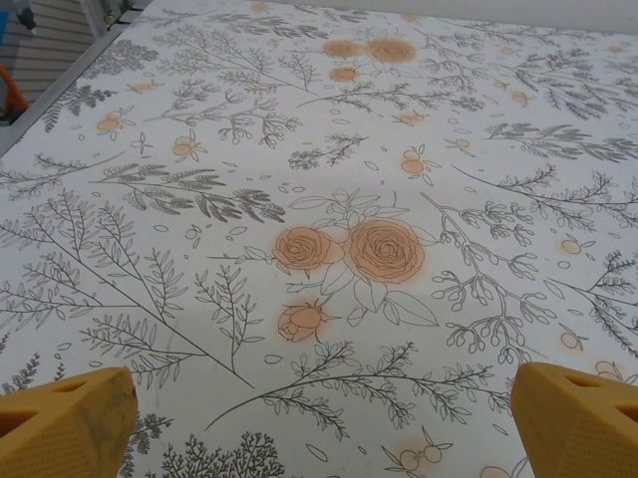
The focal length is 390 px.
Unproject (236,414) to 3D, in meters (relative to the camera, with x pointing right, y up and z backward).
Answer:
(-0.030, -0.067, -0.149)

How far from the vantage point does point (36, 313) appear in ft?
0.568

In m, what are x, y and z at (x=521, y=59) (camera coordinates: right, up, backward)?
(0.168, 0.146, -0.315)

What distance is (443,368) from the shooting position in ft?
0.529

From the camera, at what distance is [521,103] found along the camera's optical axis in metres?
0.278

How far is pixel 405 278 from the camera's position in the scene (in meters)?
0.188

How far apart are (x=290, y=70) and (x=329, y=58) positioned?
35 millimetres

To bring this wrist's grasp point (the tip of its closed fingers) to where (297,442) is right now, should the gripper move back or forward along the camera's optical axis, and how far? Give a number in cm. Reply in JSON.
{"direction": "forward", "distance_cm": 5.0}

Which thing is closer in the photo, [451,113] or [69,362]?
[69,362]

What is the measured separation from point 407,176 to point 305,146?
6.5 cm

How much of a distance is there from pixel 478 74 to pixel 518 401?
278 mm

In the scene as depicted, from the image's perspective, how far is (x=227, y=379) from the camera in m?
0.157

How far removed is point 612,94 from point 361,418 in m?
0.302

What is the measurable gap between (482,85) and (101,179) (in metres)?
0.270

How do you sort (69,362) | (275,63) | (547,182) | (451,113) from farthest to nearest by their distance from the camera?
1. (275,63)
2. (451,113)
3. (547,182)
4. (69,362)

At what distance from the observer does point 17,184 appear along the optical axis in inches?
8.70

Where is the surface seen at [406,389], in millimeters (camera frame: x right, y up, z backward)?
(36, -60, -156)

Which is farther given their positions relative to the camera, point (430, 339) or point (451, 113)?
point (451, 113)

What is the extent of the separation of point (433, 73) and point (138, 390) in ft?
0.943

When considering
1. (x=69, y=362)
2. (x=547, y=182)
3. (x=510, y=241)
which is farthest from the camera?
(x=547, y=182)

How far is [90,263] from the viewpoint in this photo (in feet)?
0.622

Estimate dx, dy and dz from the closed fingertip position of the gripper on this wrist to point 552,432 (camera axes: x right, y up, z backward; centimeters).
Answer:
(4.6, -0.4, 1.5)

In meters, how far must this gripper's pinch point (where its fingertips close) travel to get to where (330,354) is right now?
0.072

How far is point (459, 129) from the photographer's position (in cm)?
25.8

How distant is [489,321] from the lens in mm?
175

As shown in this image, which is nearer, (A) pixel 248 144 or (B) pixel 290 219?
(B) pixel 290 219

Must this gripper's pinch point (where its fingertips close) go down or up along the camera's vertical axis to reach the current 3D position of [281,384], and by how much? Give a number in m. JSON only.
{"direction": "down", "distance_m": 0.023}
